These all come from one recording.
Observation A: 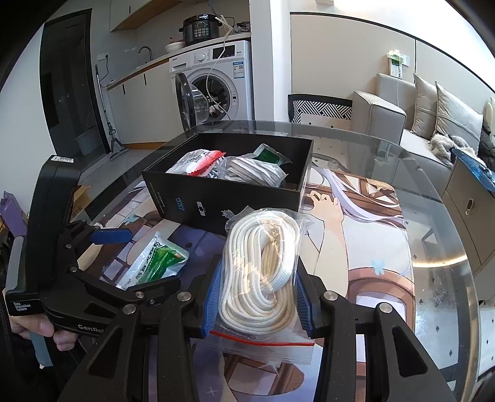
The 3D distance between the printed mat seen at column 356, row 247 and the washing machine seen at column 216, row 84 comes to 121.2 centimeters.
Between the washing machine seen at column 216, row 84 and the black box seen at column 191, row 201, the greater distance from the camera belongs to the washing machine.
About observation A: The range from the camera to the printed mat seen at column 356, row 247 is 18.2 centimeters.
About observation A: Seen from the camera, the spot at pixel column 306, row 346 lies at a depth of 11.5 centimeters.
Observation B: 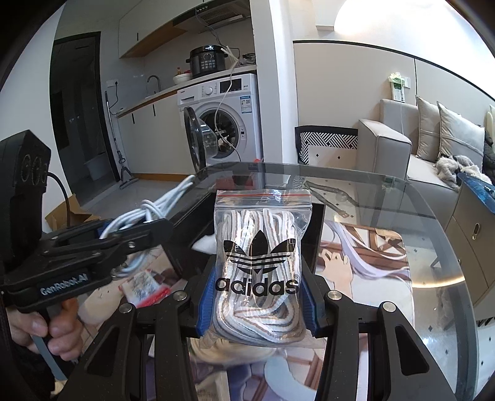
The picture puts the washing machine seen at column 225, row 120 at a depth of 111.1 centimeters.
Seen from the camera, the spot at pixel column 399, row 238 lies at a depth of 25.5 centimeters.
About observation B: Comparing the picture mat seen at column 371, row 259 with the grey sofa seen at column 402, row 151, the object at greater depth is the grey sofa.
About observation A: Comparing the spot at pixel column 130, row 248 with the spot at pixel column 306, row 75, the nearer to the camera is the spot at pixel column 130, row 248.
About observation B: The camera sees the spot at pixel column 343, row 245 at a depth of 26.4 centimeters.
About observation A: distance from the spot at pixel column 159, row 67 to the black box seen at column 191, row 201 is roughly 159.9 centimeters
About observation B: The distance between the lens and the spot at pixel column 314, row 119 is 139.0 centimeters.
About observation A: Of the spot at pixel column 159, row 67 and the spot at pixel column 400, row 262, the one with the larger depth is the spot at pixel column 159, row 67.
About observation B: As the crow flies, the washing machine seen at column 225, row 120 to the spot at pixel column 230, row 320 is 123.2 centimeters.
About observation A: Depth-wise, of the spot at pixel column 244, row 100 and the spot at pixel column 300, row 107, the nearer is the spot at pixel column 244, row 100.
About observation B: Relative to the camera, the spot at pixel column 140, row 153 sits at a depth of 171.6 centimeters.
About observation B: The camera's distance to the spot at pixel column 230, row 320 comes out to 8.4 centimeters.
